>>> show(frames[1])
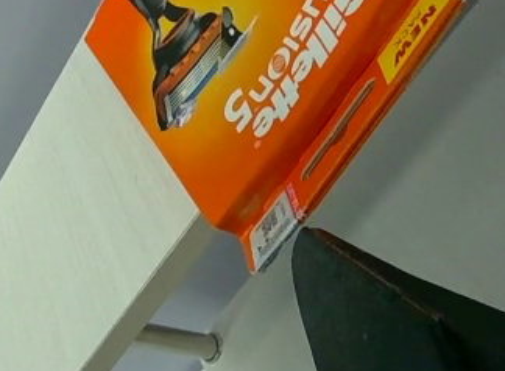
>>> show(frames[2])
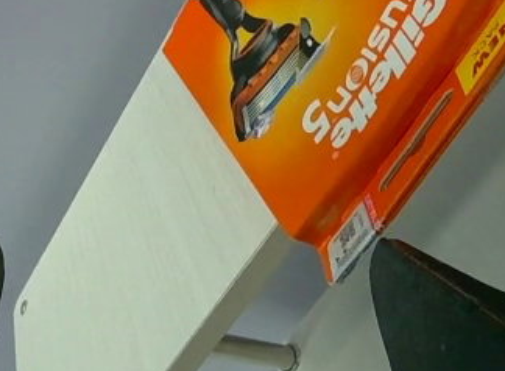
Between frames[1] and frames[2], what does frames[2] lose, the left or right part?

Right

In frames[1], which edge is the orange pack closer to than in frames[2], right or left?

Left

